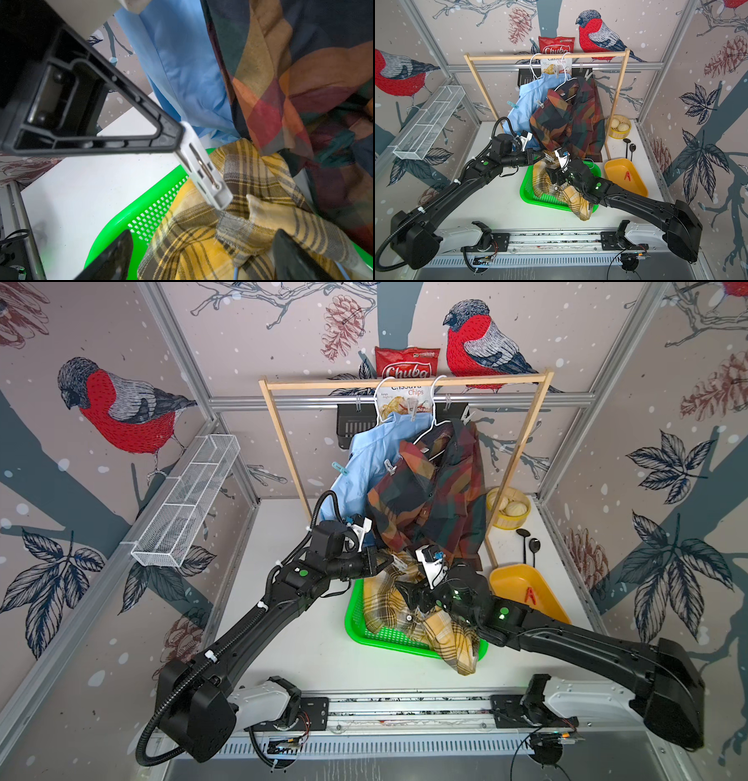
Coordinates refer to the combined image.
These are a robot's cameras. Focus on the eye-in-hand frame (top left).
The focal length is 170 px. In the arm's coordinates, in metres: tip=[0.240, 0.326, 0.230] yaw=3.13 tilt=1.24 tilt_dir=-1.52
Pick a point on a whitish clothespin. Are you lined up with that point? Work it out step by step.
Whitish clothespin: pixel (202, 170)
Where the gripper would land if lowered straight down: (221, 275)
Offset right in the image ≈ 0.003 m
Offset up in the image ≈ 0.030 m
Image right, in the arm's axes = (cos(yaw), sin(yaw)) = (cos(3.13), sin(3.13)) = (-1.000, 0.012)
Image up, in the arm's axes = (-sin(yaw), cos(yaw)) = (-0.012, -1.000)
Move = offset right × image right + offset up × image up = 0.003 × (-1.000, 0.012) + 0.030 × (-0.012, -1.000) = (-0.003, -0.030) m
Target = tip + move = (0.240, 0.326) + (-0.003, -0.030) = (0.237, 0.296) m
Length of the move = √((-0.003)² + (-0.030)²) = 0.030 m
Lined up (within 0.02 m)? 0.030 ≥ 0.02, so no
